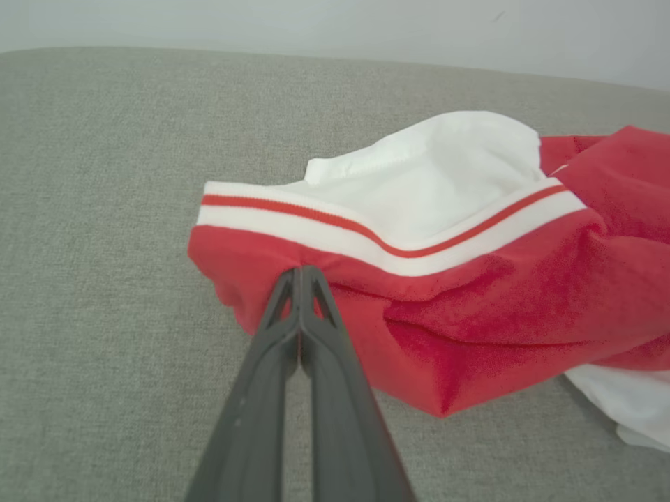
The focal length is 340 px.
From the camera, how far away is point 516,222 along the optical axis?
13.7 cm

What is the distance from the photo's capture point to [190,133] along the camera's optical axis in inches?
8.14

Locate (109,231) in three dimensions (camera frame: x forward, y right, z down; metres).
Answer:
(0.162, -0.117, -0.011)

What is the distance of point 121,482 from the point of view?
113 mm

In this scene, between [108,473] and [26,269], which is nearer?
[108,473]

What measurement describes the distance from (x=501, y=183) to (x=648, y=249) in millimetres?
54

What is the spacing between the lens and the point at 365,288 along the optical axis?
0.371 ft

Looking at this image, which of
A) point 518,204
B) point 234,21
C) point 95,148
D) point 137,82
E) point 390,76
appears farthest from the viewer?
point 234,21

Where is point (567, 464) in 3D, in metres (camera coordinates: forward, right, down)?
(0.143, 0.098, 0.090)

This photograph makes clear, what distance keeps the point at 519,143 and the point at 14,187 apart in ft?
0.867

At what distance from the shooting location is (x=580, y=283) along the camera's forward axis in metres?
0.125

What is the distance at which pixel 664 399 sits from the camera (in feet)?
0.479

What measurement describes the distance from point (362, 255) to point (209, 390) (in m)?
0.086

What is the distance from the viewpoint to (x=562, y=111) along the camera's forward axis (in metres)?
0.286

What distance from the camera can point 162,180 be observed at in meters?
0.183

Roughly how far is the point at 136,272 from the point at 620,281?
7.70 inches

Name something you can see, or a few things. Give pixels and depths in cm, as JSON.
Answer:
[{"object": "red cloth", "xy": [479, 292], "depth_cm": 12.8}]

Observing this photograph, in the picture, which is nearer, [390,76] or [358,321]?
[358,321]
